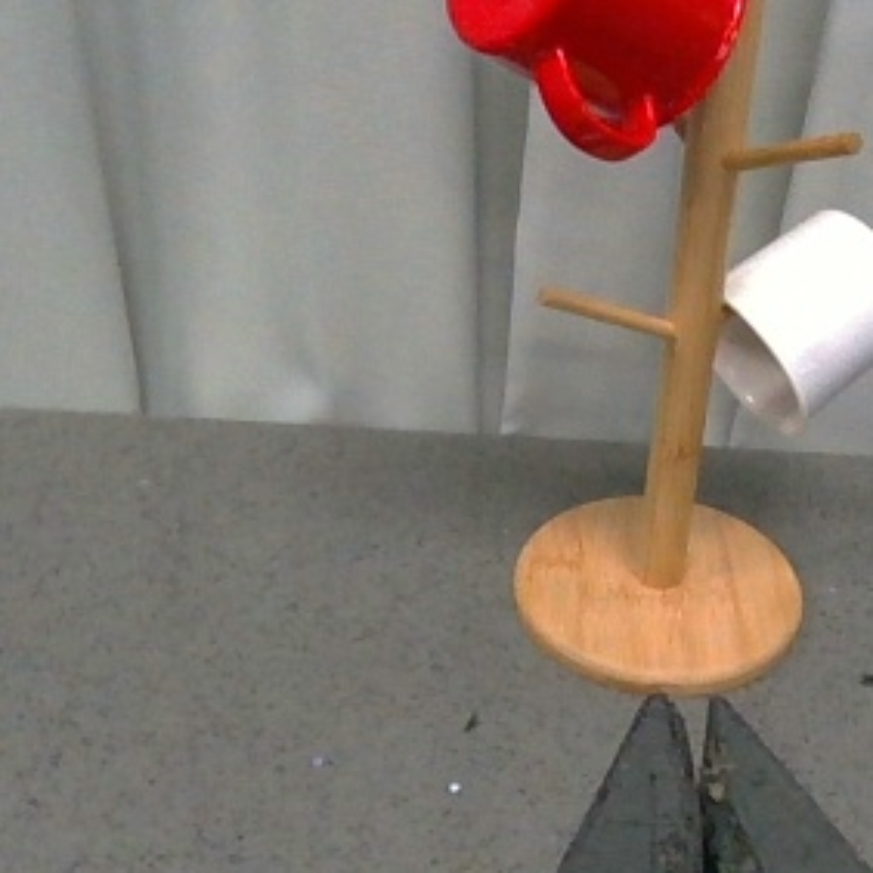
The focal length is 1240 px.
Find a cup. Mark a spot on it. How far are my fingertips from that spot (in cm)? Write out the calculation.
Where the fingertips would meet: at (681, 739), depth ≈ 10.2 cm
Cup: at (821, 301), depth ≈ 47.9 cm
Ahead = object depth − fingertip depth = 47.9 − 10.2 = 37.7 cm
Right of the fingertips ≈ 9.3 cm
Down from the fingertips ≈ -10.1 cm
Straight-line distance = √(ahead² + right² + down²) = √(37.7² + 9.3² + (-10.1)²) = 40.1 cm
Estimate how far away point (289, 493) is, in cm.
61.8
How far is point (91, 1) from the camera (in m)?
0.57
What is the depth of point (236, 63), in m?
0.58
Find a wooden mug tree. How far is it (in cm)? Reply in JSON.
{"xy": [651, 589], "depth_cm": 55.5}
